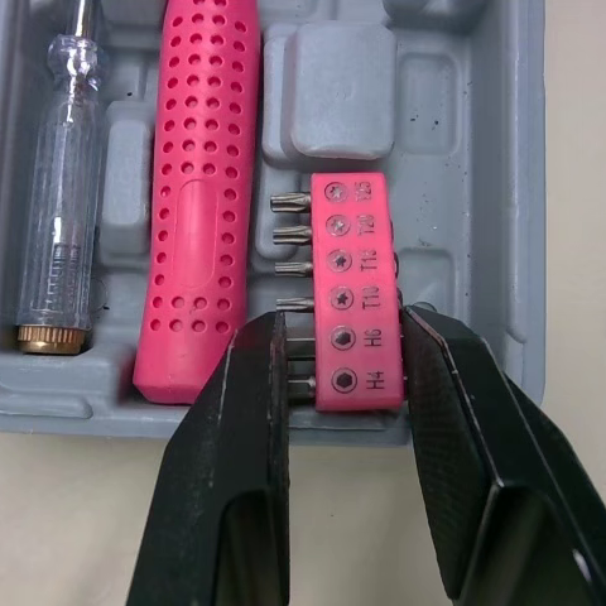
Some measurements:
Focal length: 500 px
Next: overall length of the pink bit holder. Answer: I'd say 1.9 inches.
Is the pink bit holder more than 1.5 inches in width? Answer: Nope.
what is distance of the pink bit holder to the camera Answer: Close to 3.9 inches.
